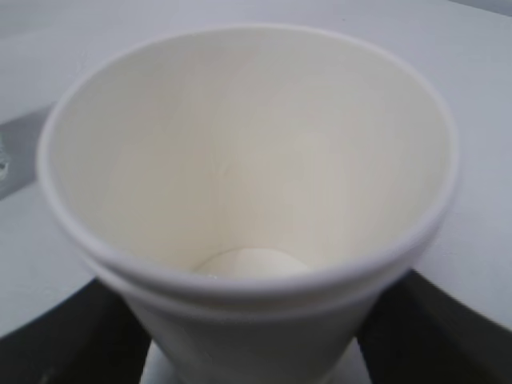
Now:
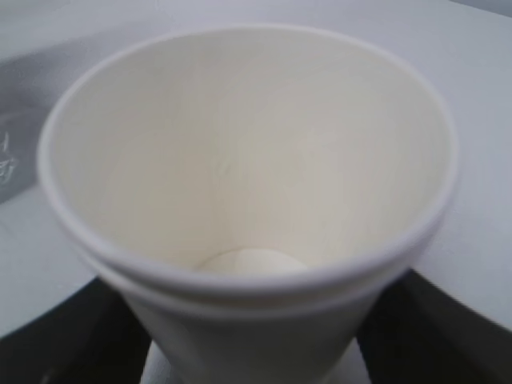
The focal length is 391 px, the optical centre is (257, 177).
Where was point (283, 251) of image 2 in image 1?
[279, 250]
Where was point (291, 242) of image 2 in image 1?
[286, 240]
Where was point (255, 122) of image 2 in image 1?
[248, 122]
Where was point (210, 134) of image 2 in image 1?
[203, 136]
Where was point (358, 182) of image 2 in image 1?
[351, 179]
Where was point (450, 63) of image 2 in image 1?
[440, 60]
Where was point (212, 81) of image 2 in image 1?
[204, 83]
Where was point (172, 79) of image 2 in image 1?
[165, 82]
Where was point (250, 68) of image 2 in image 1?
[241, 69]
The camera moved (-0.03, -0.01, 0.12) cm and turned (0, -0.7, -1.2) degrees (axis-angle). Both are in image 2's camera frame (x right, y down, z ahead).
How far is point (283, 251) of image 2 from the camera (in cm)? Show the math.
Same point in image 1: (279, 250)
Lens distortion: small
Without the rotation = (279, 250) rotated by (0, 0.7, 1.2) degrees = (282, 251)
Disparity in x = 282 - 283 = -1 px, too small to triangulate
Depth: about 15.0 cm
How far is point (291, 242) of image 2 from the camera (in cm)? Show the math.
Same point in image 1: (286, 240)
Lens distortion: small
Without the rotation = (286, 240) rotated by (0, 0.7, 1.2) degrees = (289, 241)
Disparity in x = 289 - 291 = -2 px, too small to triangulate
Depth: about 14.5 cm
